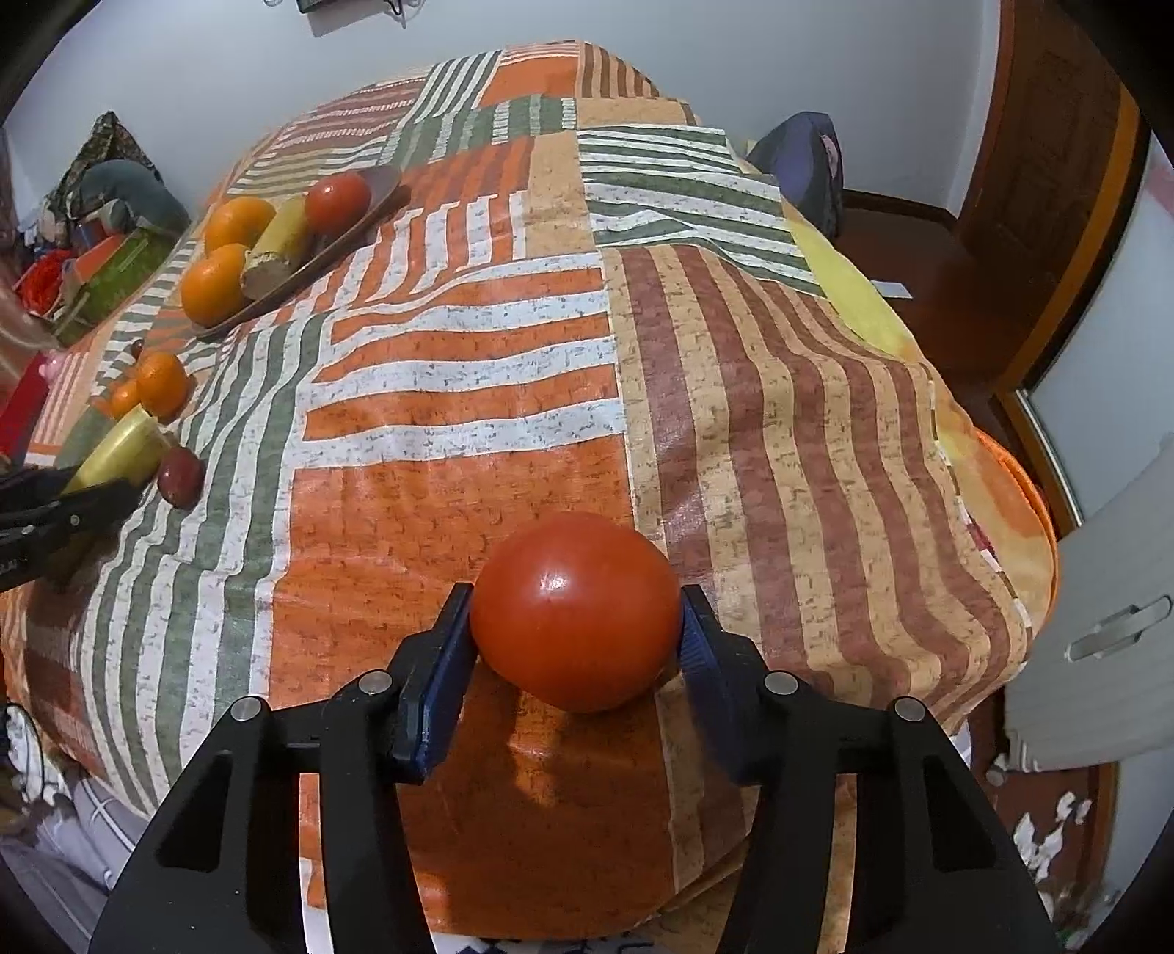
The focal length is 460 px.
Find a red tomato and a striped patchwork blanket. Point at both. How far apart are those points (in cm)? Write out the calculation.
Red tomato: at (577, 604), depth ≈ 9.0 cm
Striped patchwork blanket: at (593, 312), depth ≈ 15.2 cm
Offset across the image ≈ 8.5 cm
Depth offset = 15.2 − 9.0 = 6.2 cm
Total distance = √(offset across the image² + depth offset²) = √(8.5² + 6.2²) = 10.5 cm
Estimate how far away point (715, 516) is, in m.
0.128
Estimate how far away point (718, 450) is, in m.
0.132
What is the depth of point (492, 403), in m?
0.145
